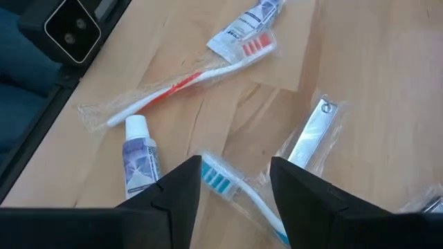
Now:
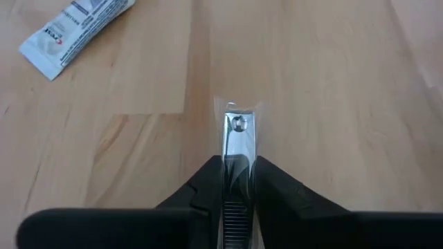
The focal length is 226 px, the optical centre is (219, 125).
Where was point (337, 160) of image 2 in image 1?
[393, 147]
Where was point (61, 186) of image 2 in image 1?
[216, 115]
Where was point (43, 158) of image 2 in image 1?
[205, 96]
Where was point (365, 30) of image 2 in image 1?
[440, 67]
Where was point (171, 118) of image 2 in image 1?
[288, 93]
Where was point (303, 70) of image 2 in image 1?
[384, 85]
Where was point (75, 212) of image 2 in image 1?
on the gripper
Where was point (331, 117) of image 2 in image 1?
[396, 120]
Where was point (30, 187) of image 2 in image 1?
[197, 111]
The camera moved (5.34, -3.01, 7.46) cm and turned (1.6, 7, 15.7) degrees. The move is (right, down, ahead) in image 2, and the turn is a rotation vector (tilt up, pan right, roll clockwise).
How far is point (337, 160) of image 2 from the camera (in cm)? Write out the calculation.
Same point in image 1: (393, 147)
Lens distortion: small
Corrected for the turn = (393, 147) rotated by (-1.6, -7, -15.7) degrees = (353, 111)
Parallax in y = 111 - 160 = -49 px
Pixels from centre = 111 - 125 = -14 px
Depth = (focal length * move down - pixels from centre * move ahead) / parallax = (226 * (-3.01) - (-14) * 7.46) / (-49) = (-680.26 - (-104.44)) / (-49) = -575.82 / (-49) = 11.8 cm
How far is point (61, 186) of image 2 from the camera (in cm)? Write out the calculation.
Same point in image 1: (216, 115)
Lens distortion: small
Corrected for the turn = (216, 115) rotated by (-1.6, -7, -15.7) degrees = (187, 126)
Parallax in x = 187 - 61 = 126 px
Pixels from centre = 187 - 219 = -32 px
Depth = (focal length * move right - pixels from centre * move ahead) / parallax = (226 * 5.34 - (-32) * 7.46) / 126 = (1206.84 - (-238.72)) / 126 = 1445.56 / 126 = 11.5 cm
